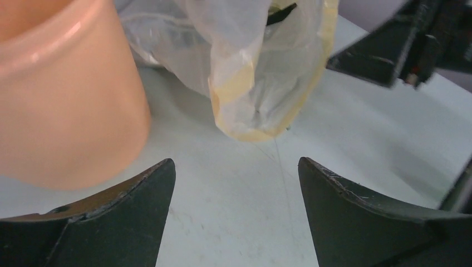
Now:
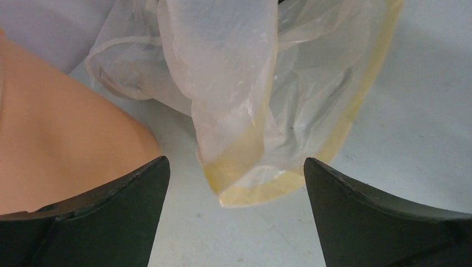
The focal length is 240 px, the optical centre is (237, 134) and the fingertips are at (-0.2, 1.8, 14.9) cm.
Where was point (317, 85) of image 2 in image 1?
[278, 83]
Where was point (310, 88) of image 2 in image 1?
[274, 84]
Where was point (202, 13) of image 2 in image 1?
out of view
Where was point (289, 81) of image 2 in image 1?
[259, 79]
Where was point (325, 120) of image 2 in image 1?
[280, 110]
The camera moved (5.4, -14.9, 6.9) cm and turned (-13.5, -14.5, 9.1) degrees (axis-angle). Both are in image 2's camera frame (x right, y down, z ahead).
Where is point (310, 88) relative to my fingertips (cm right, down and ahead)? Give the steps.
Same point in image 1: (274, 84)
Lens distortion: small
Corrected for the turn = (274, 84) rotated by (13.5, 14.5, -9.1) degrees = (332, 2)
Shift in y = 2 - 88 = -86 px
Pixels from centre = 2 - 134 = -132 px
Depth = (focal length * move down - pixels from centre * move ahead) / shift = (240 * (-14.9) - (-132) * 6.9) / (-86) = (-3576 - (-910.8)) / (-86) = -2665.2 / (-86) = 31.0 cm
Right of the camera ≈ 9.6 cm
Down from the camera ≈ -6.0 cm
From the fingertips = (right, down, depth) - fingertips = (9.6, -6.0, 31.0) - (-0.2, 1.8, 14.9) = (9.8, -7.8, 16.1) cm
Would the fingertips close on that exact spot? no
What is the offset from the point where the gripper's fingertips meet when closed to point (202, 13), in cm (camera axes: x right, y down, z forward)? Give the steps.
Same point in image 1: out of view, so can't triangulate
Depth by eye ≈ 18.3 cm
Right of the camera = (x - centre x) * depth / focal length = (202 - 237) * 18.3 / 240 = -2.7 cm
Down from the camera = (y - centre y) * depth / focal length = (13 - 134) * 18.3 / 240 = -9.2 cm
From the fingertips = (right, down, depth) - fingertips = (-2.7, -9.2, 18.3) - (-0.2, 1.8, 14.9) = (-2.5, -11.0, 3.4) cm
Would the fingertips close on that exact spot? no
